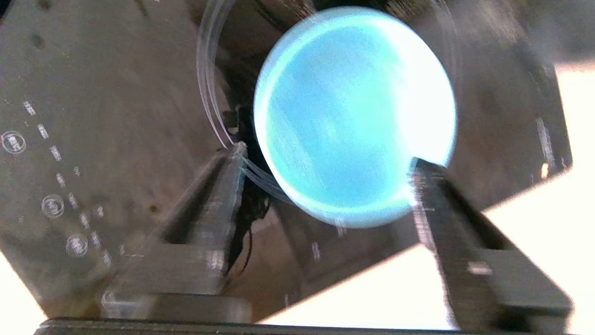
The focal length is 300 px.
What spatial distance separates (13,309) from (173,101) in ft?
0.594

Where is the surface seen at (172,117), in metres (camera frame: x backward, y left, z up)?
(-0.203, 0.085, 0.036)

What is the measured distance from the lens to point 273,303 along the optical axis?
23.9 centimetres

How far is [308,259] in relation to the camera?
0.239 m

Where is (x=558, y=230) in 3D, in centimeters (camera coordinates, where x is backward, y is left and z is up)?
(-27.9, -24.3, -5.5)

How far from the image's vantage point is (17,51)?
0.605ft

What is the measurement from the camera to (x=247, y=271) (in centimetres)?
23.1

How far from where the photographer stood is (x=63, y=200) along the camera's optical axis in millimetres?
200

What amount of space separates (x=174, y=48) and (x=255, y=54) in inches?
2.09

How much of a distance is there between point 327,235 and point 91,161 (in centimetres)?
17.4

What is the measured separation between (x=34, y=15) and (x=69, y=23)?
0.062ft

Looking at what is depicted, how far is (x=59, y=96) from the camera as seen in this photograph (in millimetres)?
191

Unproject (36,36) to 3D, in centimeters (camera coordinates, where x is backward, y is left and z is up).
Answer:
(-18.5, 16.1, 8.3)

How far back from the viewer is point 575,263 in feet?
0.947

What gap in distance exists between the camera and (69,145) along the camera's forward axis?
196 mm

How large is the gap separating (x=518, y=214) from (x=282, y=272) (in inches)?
8.34

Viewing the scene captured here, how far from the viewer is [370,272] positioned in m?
0.252
